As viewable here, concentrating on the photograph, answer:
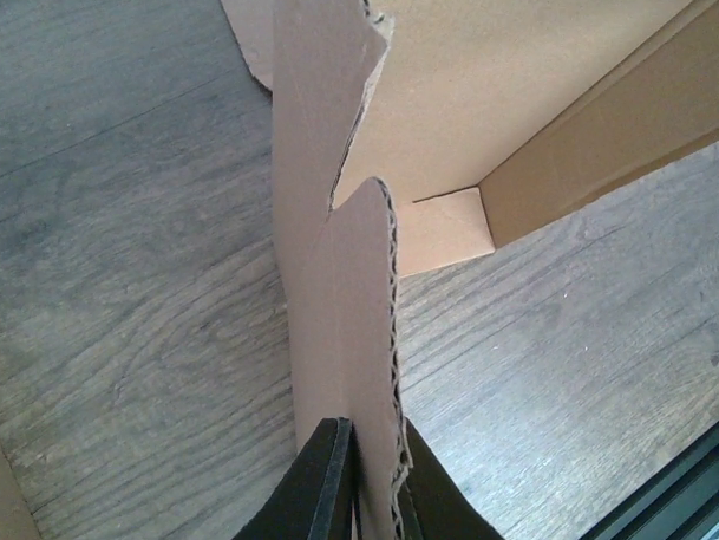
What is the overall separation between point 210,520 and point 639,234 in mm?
442

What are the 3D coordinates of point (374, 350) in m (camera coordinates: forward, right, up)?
(0.080, 0.003, -0.014)

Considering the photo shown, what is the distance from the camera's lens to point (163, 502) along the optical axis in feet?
1.058

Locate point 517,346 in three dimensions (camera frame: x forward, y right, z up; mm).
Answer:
(392, 135, -65)

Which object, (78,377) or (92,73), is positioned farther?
(92,73)

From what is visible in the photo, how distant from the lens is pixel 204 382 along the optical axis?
342 millimetres

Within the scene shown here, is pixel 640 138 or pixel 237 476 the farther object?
pixel 237 476

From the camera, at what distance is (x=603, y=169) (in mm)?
251

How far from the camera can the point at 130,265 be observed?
34.9cm

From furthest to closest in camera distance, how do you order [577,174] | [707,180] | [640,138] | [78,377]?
[707,180], [78,377], [577,174], [640,138]

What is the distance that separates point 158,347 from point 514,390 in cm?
28.4

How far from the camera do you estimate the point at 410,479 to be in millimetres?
65

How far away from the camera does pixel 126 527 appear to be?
1.035 ft

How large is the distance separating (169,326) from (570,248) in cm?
34.8

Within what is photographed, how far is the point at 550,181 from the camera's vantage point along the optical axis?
300mm

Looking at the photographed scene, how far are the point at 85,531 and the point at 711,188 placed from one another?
2.033 feet

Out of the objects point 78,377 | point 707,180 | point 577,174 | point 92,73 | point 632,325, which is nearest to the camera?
point 577,174

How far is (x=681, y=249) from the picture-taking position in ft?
1.444

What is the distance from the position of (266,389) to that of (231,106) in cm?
23.2

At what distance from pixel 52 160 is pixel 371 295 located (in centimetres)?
37.1

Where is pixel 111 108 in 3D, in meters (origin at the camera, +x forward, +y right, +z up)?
(0.369, -0.198, 0.129)

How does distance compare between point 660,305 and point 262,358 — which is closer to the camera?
point 262,358

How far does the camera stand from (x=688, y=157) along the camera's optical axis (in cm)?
46.2
